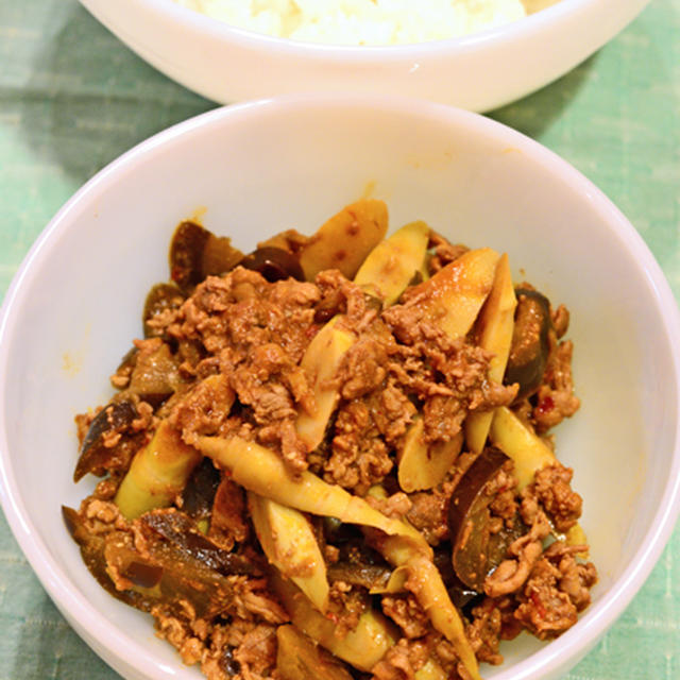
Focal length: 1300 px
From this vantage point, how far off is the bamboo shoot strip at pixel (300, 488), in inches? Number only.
10.6

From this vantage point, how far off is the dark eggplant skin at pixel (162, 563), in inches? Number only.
10.8

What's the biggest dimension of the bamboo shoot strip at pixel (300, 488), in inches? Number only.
2.1

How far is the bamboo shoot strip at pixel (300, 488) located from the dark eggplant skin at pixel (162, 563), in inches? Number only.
1.3

